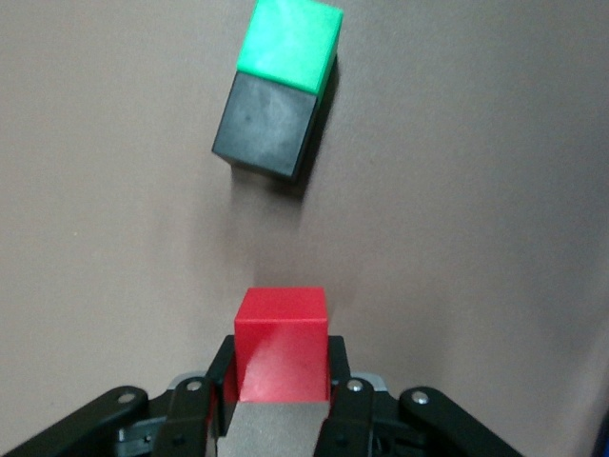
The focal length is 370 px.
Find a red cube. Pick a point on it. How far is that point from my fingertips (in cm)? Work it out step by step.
Where the fingertips would meet: pixel (284, 372), depth ≈ 16.4 cm
Red cube: pixel (283, 333), depth ≈ 13.5 cm
Ahead = object depth - fingertip depth = 13.5 - 16.4 = -2.9 cm
Right of the fingertips ≈ 0.1 cm
Down from the fingertips ≈ -2.5 cm
Total distance = sqrt(ahead^2 + right^2 + down^2) = sqrt((-2.9)^2 + 0.1^2 + (-2.5)^2) = 3.8 cm
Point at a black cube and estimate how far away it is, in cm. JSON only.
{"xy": [265, 125], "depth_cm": 15.7}
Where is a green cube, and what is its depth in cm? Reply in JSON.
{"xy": [288, 43], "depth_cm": 15.5}
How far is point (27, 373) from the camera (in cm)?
19.8
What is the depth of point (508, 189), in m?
0.18
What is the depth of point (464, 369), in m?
0.19
